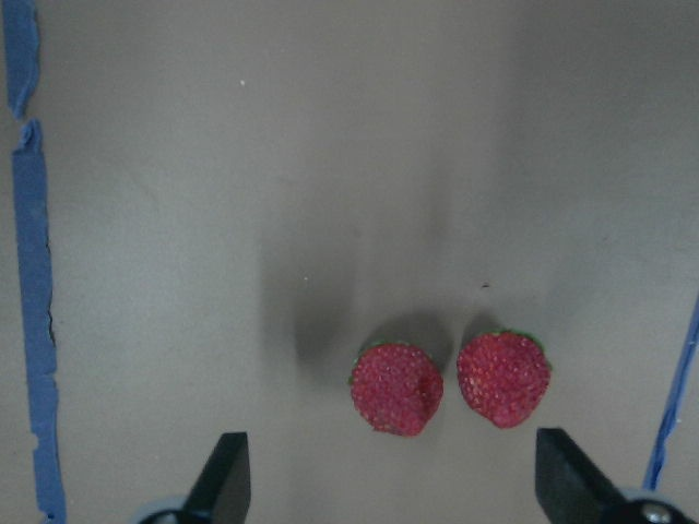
The dark-red strawberry at (x=504, y=370) is positioned to the gripper's right.
For pointing at the dark-red strawberry at (x=504, y=370), the required shift in the wrist image is up.
